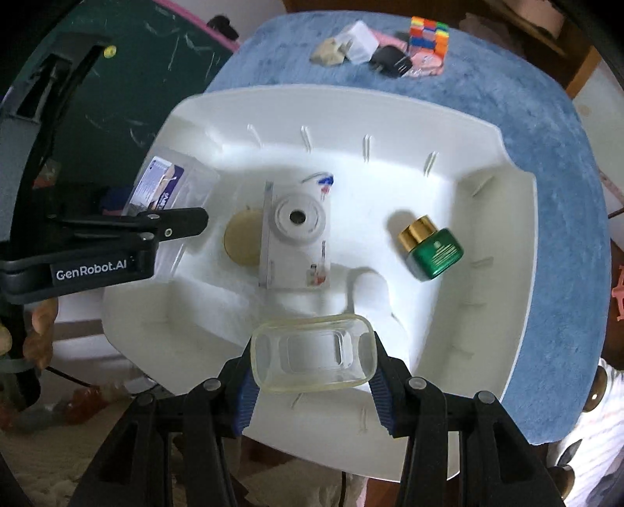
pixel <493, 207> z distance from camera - 6in
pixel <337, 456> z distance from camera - 5in
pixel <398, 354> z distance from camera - 7in
